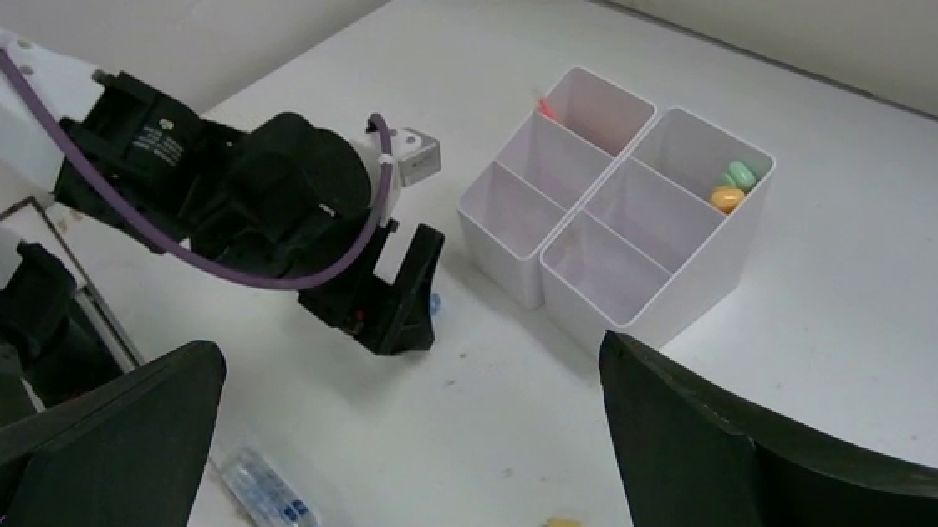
- left or right the bottle: Left
- the white organizer at <591, 220> side-to-side offset: Right by 5.0 in
